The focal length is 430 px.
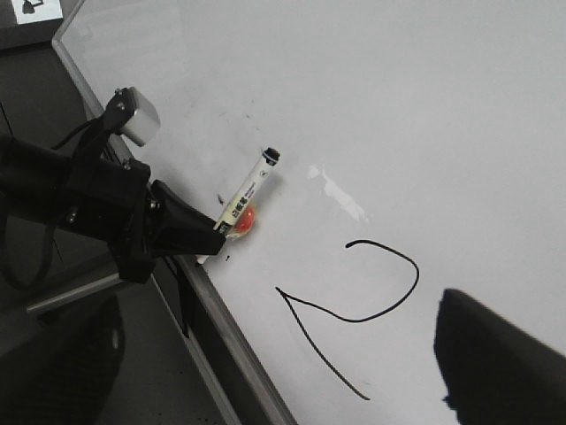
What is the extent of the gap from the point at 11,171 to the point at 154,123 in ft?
0.31

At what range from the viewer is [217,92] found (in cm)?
49.7

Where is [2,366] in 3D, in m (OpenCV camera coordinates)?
(-0.050, 0.029, 0.077)

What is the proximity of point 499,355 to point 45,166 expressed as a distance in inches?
11.86

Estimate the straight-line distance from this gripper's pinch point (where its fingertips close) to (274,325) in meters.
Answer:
0.28

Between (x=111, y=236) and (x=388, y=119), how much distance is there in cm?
23.9

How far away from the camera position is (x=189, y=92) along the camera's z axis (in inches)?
20.70

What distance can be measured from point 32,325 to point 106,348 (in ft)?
4.68

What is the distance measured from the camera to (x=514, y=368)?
0.07 meters

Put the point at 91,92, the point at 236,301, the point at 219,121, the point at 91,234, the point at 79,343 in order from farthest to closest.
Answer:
the point at 91,92 > the point at 219,121 > the point at 236,301 > the point at 91,234 > the point at 79,343

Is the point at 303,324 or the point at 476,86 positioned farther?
the point at 303,324

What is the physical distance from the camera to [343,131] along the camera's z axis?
387mm

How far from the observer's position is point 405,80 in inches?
14.27

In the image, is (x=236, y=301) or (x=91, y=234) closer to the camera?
(x=91, y=234)

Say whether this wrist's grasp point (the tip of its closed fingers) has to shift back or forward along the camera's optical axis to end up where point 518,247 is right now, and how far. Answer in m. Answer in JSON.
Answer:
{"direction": "forward", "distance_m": 0.170}

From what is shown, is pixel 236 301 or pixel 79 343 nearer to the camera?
pixel 79 343

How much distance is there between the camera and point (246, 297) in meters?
0.41

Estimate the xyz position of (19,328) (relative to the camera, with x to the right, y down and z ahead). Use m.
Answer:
(-0.779, 0.366, 1.272)

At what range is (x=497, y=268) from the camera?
0.29 m

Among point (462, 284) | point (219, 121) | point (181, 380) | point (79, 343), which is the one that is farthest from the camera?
point (181, 380)

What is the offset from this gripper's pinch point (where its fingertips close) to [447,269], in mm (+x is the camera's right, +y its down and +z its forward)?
(114, 15, 193)

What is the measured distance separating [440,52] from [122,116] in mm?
248

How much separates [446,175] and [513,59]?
0.309ft

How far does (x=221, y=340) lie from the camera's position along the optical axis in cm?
40.7

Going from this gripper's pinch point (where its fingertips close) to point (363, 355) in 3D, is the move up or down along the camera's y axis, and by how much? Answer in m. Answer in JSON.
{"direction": "down", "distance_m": 0.084}

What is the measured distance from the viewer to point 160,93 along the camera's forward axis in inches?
21.96

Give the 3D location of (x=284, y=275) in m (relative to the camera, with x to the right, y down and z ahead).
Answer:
(-0.002, 0.065, 0.388)
